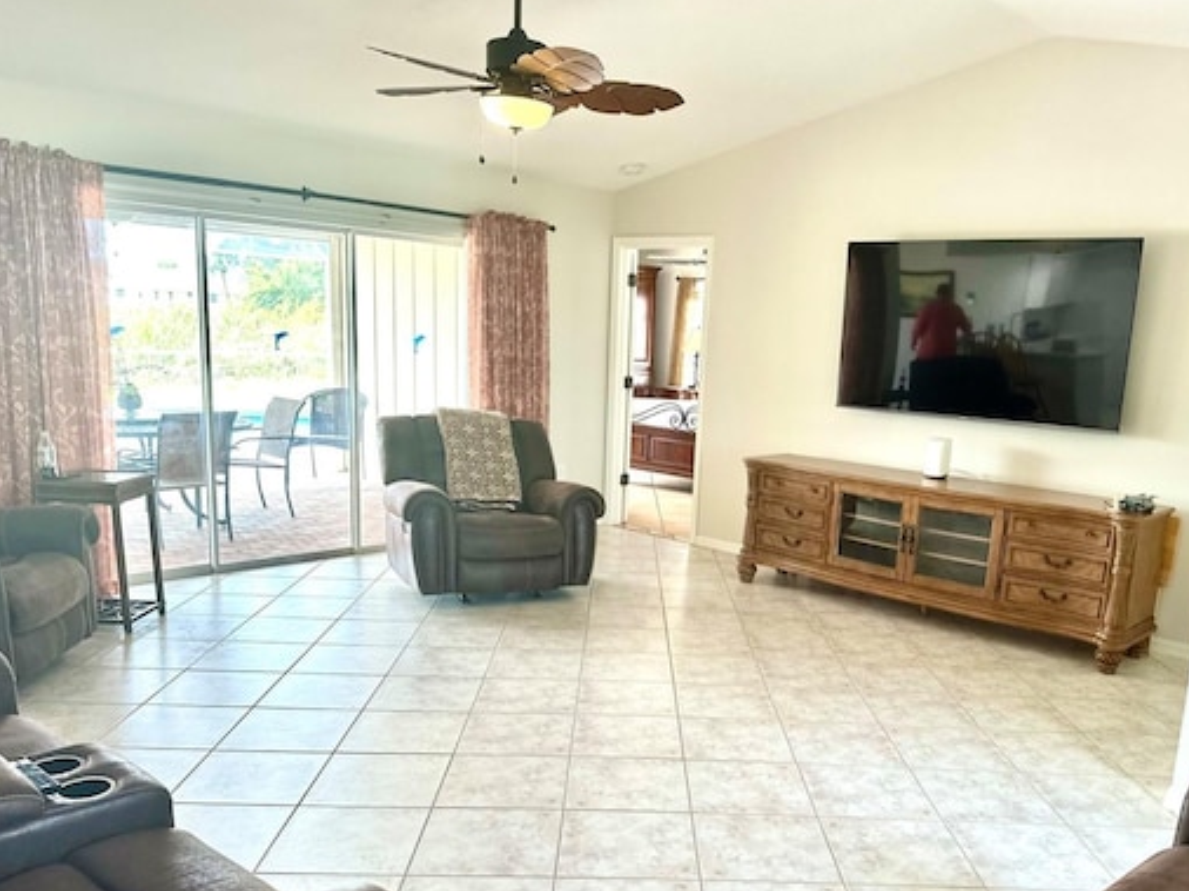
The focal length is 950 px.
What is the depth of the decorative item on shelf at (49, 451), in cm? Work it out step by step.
Edges: (41, 430), (51, 478)
Actual size ~ 22.1 cm
Size in pixels = sqrt((51 - 41)**2 + (478 - 430)**2) = 49 px
Distance = focal length * actual size / size in pixels = 950 * 22.1 / 49 = 428.5 cm
